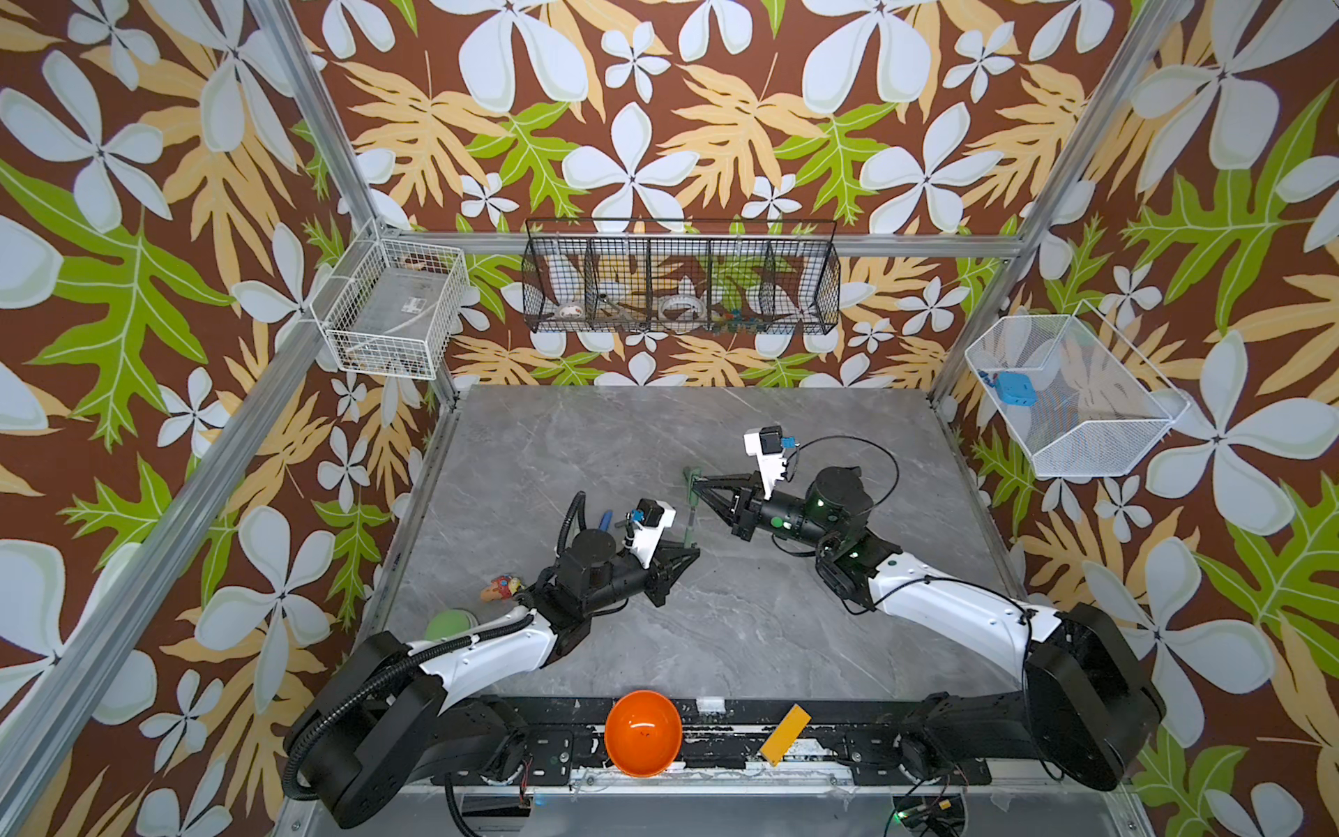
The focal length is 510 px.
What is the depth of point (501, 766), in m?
0.659
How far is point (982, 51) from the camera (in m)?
0.735
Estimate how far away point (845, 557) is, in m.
0.635
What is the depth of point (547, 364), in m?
1.207
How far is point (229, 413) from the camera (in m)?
0.631
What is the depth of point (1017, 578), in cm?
99.0
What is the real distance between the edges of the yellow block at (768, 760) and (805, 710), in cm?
9.0
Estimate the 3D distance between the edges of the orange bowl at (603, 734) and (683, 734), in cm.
11.6
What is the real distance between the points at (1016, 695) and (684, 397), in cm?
85.1
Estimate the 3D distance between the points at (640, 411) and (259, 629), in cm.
78.2
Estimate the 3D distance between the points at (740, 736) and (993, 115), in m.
1.043
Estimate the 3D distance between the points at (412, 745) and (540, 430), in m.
0.791
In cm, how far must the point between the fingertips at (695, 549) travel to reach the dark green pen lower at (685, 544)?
3.2
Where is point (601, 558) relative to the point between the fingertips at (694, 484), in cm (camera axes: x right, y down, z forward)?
-12.1, 8.5, -9.3
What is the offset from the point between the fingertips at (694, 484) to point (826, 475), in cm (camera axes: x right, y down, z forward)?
15.4, -1.9, -10.9
